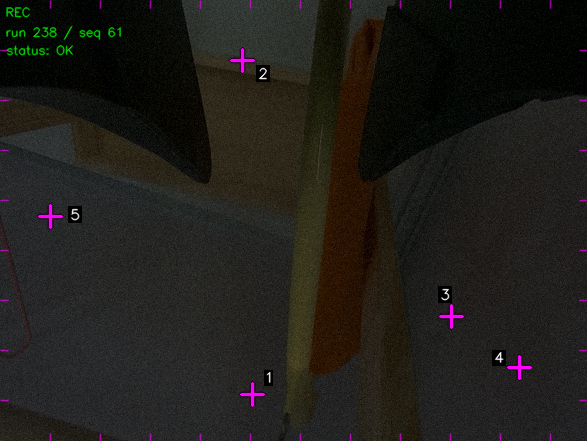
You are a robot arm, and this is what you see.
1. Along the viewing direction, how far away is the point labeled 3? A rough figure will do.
46 centimeters
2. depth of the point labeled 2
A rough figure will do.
54 centimeters
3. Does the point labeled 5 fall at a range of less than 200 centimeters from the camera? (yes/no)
yes
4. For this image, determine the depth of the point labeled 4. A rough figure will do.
31 centimeters
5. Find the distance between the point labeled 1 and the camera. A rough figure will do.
46 centimeters
